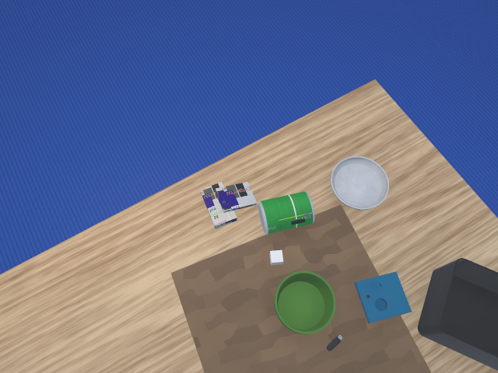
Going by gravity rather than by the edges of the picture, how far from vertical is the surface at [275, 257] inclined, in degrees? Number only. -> 89
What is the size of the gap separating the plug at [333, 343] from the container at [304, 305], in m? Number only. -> 0.037
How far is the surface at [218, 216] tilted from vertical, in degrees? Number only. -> 90
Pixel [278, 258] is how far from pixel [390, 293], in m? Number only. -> 0.244
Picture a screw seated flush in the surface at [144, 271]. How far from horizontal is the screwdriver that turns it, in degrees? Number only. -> 90
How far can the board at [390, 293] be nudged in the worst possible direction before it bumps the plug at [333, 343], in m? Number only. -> 0.062
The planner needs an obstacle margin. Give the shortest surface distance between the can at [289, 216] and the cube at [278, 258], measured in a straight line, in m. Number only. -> 0.036
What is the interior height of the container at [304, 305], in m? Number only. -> 0.058
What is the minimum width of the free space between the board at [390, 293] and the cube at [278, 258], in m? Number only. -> 0.157
